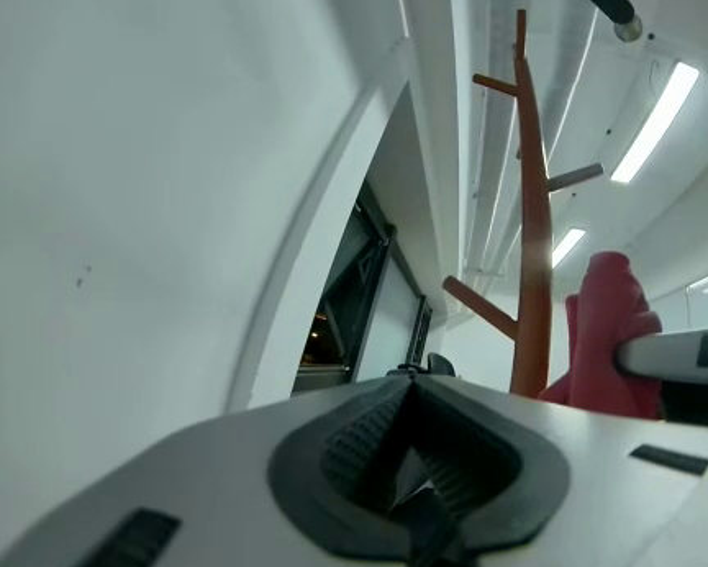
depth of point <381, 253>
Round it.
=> 1.4 m
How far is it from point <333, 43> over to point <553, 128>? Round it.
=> 0.9 m
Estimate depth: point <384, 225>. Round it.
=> 1.4 m
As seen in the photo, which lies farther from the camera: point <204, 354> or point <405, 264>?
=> point <405, 264>
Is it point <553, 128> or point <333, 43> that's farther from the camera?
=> point <553, 128>
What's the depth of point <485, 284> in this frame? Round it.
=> 2.6 m
